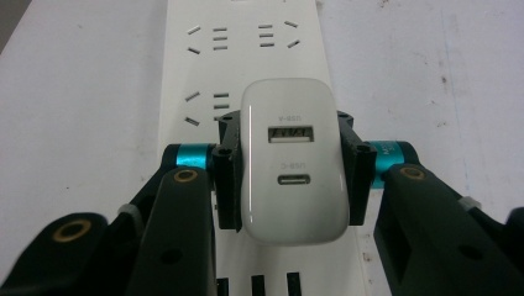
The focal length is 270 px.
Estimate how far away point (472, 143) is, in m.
0.15
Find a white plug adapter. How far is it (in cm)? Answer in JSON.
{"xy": [293, 204], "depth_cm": 8.7}
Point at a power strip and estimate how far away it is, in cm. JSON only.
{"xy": [239, 42], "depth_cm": 14.4}
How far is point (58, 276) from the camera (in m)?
0.05
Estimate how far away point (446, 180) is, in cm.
14.7
